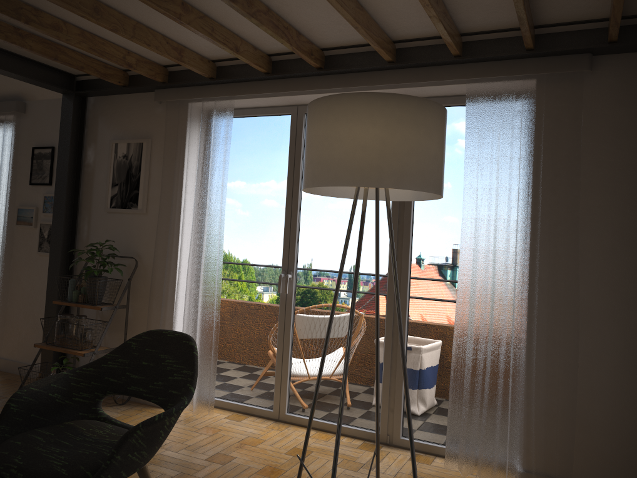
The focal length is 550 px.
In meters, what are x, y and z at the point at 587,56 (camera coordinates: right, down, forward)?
(1.42, -0.96, 2.89)

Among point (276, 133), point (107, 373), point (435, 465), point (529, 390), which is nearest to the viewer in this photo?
point (107, 373)

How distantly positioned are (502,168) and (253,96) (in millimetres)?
1795

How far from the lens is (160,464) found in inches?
122

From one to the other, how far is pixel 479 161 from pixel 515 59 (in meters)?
0.59

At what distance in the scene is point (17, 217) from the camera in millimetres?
4846

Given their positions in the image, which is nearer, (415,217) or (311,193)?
(311,193)

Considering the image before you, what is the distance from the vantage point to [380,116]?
1591 mm

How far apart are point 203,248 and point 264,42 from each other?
146 centimetres

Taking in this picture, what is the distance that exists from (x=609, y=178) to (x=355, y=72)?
159cm

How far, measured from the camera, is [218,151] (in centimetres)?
394

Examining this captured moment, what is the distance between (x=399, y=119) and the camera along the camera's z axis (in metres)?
1.59

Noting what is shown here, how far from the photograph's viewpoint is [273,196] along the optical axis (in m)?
4.04

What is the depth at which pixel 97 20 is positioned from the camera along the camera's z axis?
291 cm

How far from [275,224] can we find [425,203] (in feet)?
3.67

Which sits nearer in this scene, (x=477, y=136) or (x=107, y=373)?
(x=107, y=373)

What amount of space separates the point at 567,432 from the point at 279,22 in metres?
2.63

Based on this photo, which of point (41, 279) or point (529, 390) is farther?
point (41, 279)

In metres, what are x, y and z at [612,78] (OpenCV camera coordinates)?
(1.56, -0.85, 2.92)

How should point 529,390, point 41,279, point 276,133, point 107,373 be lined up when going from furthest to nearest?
point 41,279 > point 276,133 > point 529,390 > point 107,373

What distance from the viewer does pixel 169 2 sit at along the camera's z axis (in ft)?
9.02

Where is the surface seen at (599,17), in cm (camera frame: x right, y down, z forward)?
(143, -113, 278)

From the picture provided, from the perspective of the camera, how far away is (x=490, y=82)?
10.3ft
